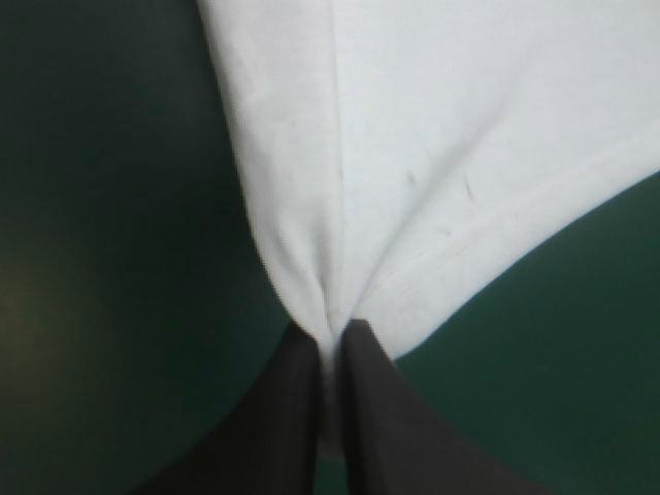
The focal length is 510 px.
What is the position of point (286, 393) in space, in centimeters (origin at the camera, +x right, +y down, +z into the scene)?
(-0.7, 2.8, 8.4)

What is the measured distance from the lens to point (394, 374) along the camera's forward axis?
90 mm

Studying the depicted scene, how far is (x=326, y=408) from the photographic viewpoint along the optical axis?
11.0cm

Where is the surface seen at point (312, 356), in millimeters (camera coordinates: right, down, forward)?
(-3, 26, 99)

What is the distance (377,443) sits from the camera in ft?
0.23

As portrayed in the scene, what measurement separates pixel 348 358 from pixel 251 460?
3.5 cm

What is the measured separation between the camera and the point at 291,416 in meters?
0.08

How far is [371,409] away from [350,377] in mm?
13

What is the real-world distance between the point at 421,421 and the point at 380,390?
0.01 meters

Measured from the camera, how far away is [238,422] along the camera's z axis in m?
0.08

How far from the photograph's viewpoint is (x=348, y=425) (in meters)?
0.10

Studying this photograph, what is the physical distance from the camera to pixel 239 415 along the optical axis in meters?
0.08

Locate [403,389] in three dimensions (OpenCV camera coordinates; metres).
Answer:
(0.013, 0.028, 0.086)

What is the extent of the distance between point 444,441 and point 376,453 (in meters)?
0.01

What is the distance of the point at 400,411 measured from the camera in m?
0.08

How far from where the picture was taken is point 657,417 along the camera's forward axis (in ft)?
0.84

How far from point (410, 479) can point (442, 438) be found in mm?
12
